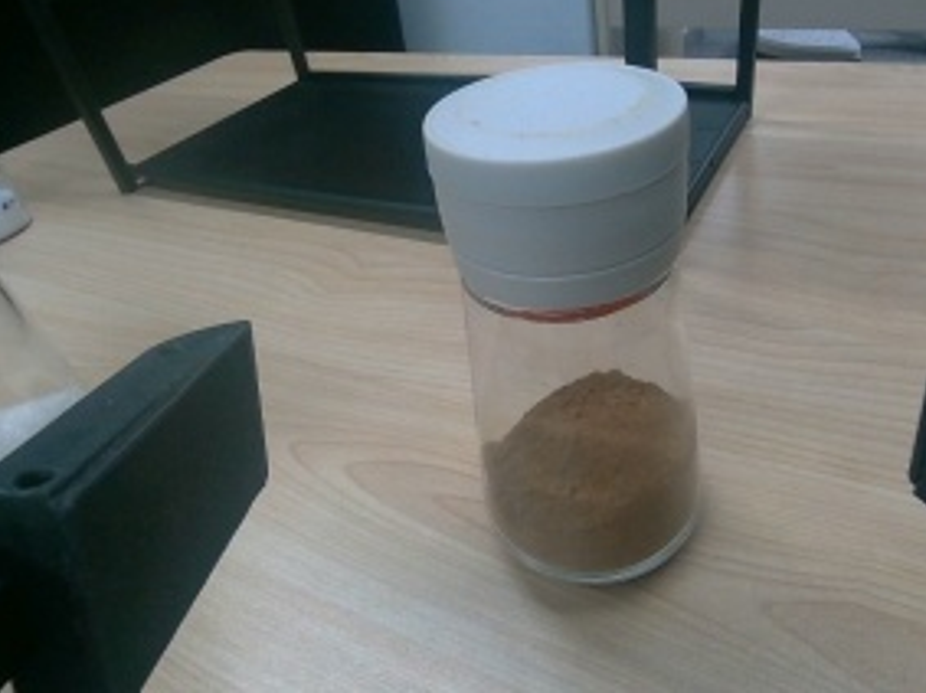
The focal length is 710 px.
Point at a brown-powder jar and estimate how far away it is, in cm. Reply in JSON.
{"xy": [554, 138], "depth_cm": 15.7}
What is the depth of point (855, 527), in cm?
24.4
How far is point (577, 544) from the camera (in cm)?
22.0
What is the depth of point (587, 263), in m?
0.166
